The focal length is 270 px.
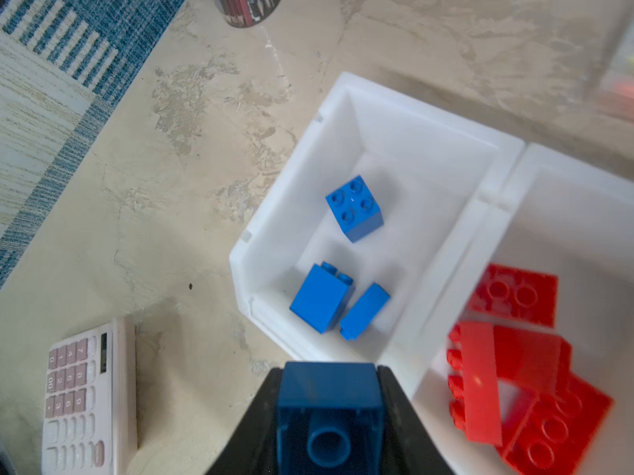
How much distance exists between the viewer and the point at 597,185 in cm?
12.2

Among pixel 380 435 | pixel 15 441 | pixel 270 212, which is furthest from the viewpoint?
pixel 15 441

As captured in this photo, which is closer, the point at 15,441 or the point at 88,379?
the point at 88,379

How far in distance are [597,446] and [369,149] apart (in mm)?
234

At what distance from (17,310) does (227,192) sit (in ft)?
1.026

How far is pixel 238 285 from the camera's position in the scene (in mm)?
198

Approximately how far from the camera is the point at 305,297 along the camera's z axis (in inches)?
8.07

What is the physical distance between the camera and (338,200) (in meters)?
0.204

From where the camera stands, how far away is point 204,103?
1.080ft

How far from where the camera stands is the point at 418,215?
0.220 m

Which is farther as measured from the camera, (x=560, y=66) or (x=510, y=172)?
(x=560, y=66)

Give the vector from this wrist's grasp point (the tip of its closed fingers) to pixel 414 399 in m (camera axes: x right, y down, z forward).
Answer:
(0.068, 0.062, 0.099)

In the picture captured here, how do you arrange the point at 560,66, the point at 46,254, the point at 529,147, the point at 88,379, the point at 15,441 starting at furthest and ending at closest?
the point at 46,254
the point at 15,441
the point at 88,379
the point at 560,66
the point at 529,147

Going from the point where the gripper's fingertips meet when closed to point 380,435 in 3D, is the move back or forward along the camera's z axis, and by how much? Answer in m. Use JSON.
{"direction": "back", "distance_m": 0.024}

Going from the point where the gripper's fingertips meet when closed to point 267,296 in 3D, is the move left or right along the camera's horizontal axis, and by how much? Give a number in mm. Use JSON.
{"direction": "left", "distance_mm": 42}

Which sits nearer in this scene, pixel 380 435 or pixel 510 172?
pixel 380 435

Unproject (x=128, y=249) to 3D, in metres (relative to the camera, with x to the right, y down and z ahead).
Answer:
(-0.215, 0.013, 0.318)

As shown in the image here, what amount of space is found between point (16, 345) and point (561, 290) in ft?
1.840

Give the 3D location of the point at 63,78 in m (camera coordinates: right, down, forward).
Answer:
(-0.346, -0.205, 0.383)

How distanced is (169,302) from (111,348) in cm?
5.8

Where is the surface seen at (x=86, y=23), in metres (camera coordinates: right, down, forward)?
(-0.310, -0.271, 0.374)

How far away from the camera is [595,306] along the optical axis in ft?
0.564

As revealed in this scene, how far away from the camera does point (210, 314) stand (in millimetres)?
268

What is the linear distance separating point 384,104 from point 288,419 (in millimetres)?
166

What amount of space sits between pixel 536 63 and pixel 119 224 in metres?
0.453

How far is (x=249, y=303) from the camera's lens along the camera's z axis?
20.8 cm

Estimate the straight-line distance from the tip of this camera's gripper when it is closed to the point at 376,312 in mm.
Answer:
99
